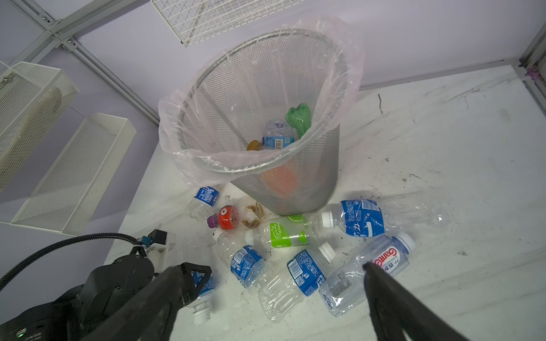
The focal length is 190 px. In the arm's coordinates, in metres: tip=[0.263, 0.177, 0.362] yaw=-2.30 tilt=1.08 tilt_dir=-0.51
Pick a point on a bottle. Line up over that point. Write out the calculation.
Bottle: at (342, 291)
Spot straight below the gripper: (336, 290)
Error right in the image ≈ 0.009 m
Error up in the image ≈ -0.003 m
Image right, in the arm's axes = (cos(yaw), sin(yaw)) = (cos(-2.30), sin(-2.30)) = (-0.666, -0.746)
Image up, in the arm's axes = (-sin(yaw), cos(yaw)) = (0.746, -0.666)
Move = error right × image right + error up × image up = 0.009 × (-0.666, -0.746) + (-0.003) × (0.746, -0.666) = (-0.008, -0.005) m
Goal = tip + move = (0.263, 0.177) + (-0.008, -0.005) = (0.255, 0.172) m
Distance to move = √((-0.008)² + (-0.005)²) = 0.009 m
Already lined up (within 0.02 m)? 0.009 < 0.02, so yes
